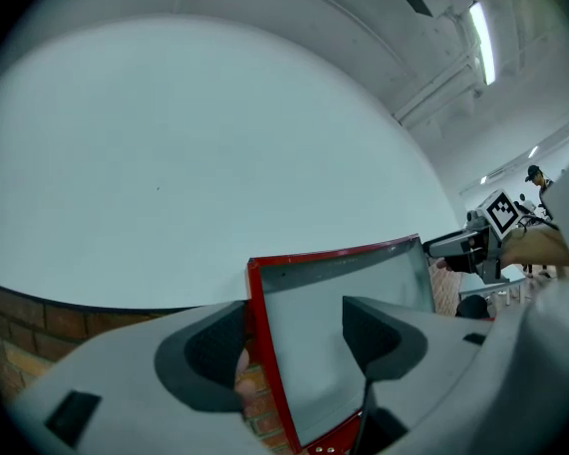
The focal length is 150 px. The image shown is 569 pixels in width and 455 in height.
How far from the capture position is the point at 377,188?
31.1 cm

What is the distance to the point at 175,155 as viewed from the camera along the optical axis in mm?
137

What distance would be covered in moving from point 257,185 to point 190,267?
110 mm

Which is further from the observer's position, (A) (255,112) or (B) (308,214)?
(A) (255,112)

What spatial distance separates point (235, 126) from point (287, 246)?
181 millimetres

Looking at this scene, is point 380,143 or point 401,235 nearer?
point 401,235

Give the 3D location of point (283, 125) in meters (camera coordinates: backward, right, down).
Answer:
(-0.232, -0.004, -0.177)

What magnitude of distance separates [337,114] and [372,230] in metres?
0.369

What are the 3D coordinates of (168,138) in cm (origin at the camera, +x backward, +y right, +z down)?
(-13.8, -13.7, -10.2)

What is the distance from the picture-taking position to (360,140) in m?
0.372

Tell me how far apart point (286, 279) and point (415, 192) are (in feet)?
2.206

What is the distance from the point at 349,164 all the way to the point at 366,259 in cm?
19.8

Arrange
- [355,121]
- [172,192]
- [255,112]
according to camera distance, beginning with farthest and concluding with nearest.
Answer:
[355,121], [255,112], [172,192]

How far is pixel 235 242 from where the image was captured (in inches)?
5.54

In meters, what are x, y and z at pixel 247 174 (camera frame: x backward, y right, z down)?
(-0.170, -0.044, -0.062)

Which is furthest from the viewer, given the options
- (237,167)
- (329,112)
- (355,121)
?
(355,121)

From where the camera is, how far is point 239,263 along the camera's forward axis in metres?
0.136

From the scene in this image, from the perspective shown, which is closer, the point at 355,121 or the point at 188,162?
the point at 188,162

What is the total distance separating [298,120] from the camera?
10.20 inches

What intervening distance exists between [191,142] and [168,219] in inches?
3.83

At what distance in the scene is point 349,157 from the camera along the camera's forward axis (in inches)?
11.68

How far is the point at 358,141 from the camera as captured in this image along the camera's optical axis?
0.360 m

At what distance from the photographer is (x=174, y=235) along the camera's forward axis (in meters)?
0.118
